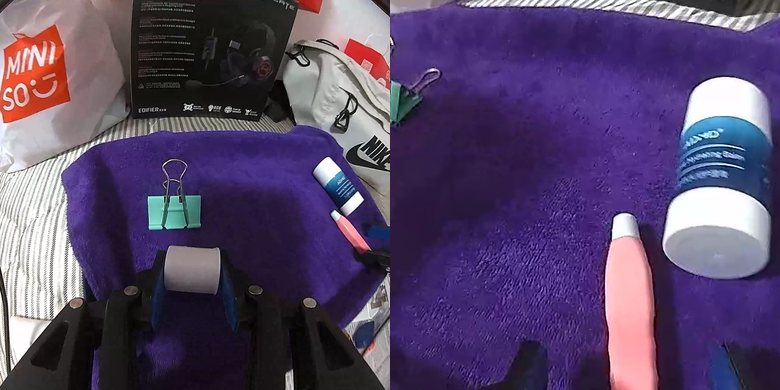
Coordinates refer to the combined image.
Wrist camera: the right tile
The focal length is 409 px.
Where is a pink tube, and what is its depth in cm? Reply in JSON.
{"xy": [633, 334], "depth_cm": 12.9}
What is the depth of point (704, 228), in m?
0.123
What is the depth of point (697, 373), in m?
0.132
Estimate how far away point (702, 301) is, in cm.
14.5
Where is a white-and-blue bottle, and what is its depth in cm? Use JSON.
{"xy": [723, 181], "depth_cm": 12.7}
